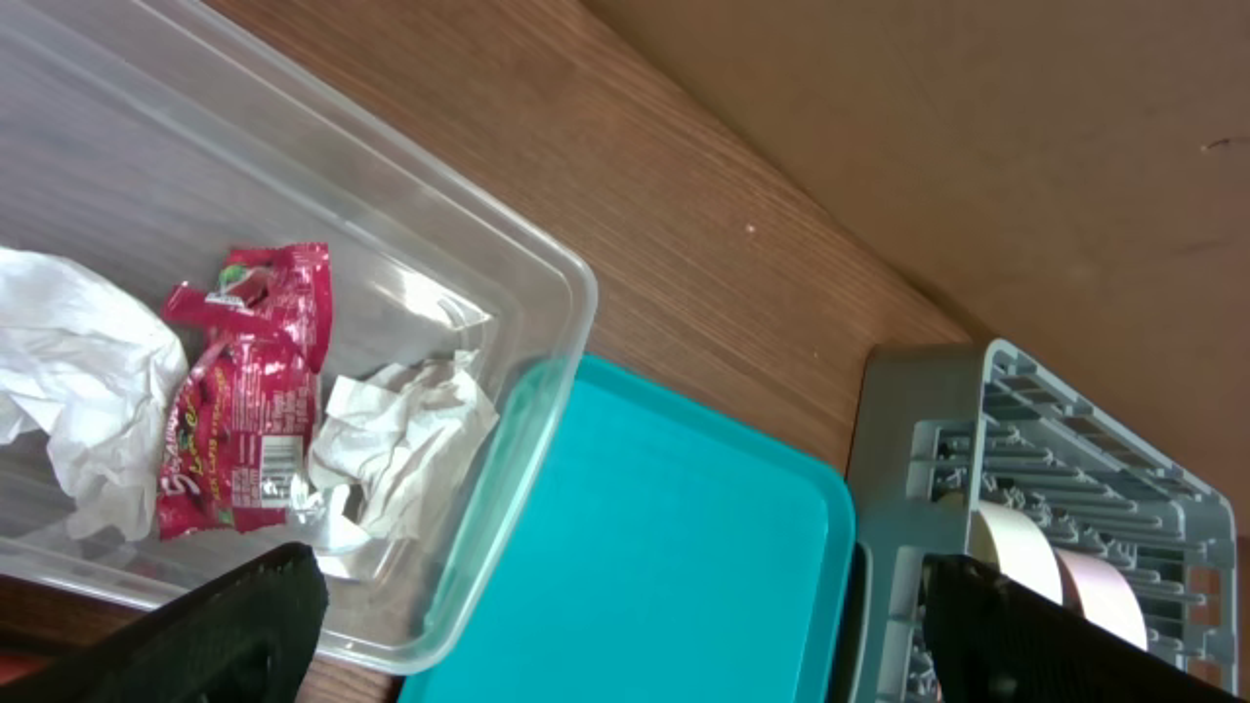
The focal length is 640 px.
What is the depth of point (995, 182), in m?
0.447
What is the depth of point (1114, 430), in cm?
56.7
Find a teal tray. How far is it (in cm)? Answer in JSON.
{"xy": [661, 598], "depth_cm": 41.1}
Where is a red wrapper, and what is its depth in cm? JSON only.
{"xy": [245, 413], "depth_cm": 28.6}
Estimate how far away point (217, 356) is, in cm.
27.1
